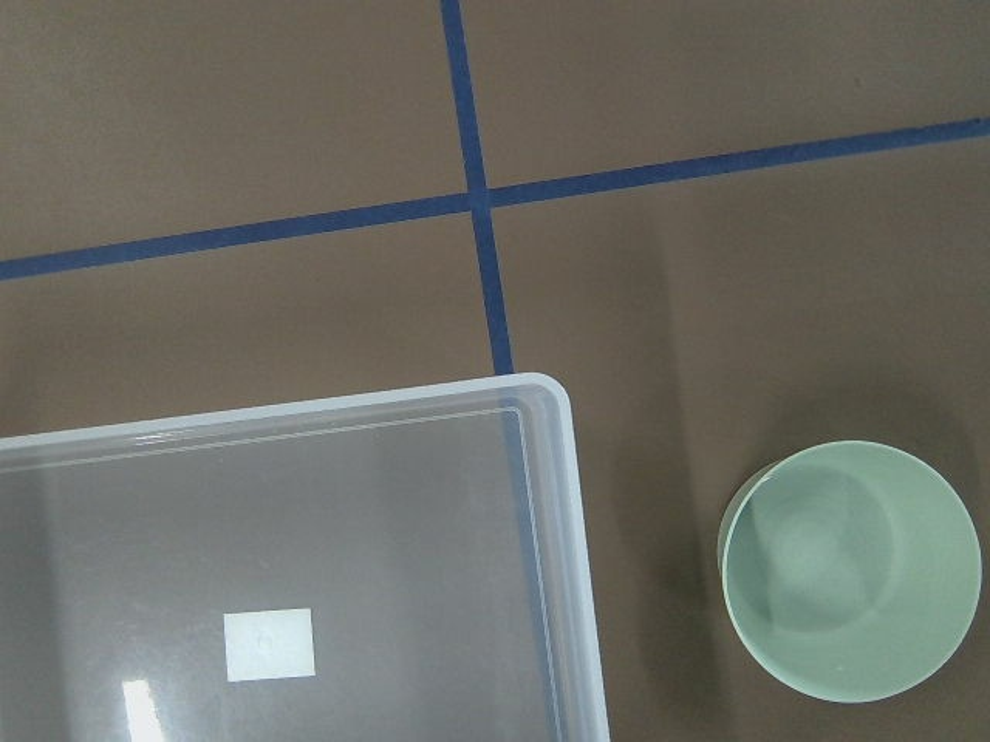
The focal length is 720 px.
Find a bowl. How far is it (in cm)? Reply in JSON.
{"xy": [850, 569], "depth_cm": 36.5}
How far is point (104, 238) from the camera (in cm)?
37.0
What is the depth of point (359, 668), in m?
0.366
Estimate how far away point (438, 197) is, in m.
0.370
